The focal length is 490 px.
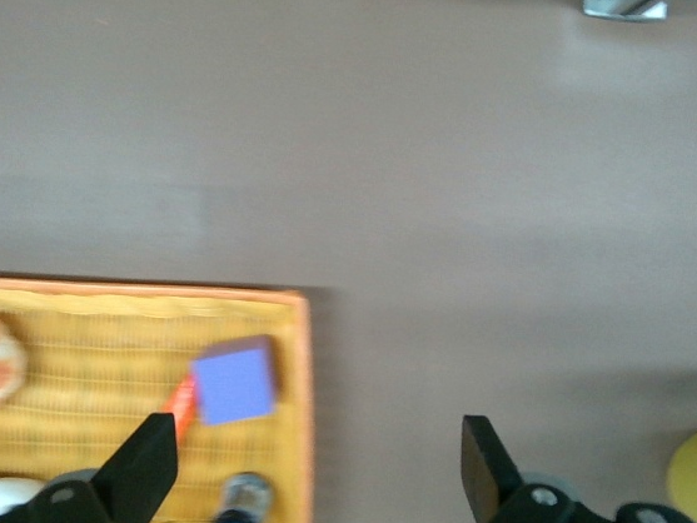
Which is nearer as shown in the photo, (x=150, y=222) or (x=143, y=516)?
(x=143, y=516)

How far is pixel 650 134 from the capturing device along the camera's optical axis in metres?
0.50

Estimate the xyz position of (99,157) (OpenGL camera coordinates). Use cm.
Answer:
(-24.7, 10.4, -47.9)

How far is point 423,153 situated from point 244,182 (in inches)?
7.17

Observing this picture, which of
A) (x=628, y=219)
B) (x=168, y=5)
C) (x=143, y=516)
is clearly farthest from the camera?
(x=628, y=219)

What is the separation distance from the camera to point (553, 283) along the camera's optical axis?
1.653 feet

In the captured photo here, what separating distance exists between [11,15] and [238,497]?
0.51 metres

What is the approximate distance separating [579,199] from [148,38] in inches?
18.26

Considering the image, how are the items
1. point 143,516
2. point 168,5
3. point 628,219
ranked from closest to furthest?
point 143,516 < point 168,5 < point 628,219

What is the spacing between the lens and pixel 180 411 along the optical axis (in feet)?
1.53

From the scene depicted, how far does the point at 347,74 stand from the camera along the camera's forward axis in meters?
0.48

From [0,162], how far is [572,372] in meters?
0.62

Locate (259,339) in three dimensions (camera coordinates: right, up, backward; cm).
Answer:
(-8.5, -7.5, -46.3)

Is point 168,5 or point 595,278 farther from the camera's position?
point 595,278

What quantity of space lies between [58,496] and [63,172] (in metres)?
0.46

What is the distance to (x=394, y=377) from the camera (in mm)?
503

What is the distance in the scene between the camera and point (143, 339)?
48.7 cm

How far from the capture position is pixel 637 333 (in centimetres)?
51.1

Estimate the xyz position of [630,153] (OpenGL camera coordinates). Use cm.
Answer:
(29.1, 11.2, -49.8)

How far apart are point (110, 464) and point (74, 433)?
452 millimetres

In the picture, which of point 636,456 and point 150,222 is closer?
point 150,222

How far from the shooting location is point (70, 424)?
0.49 m

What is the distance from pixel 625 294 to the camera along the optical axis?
1.665 ft
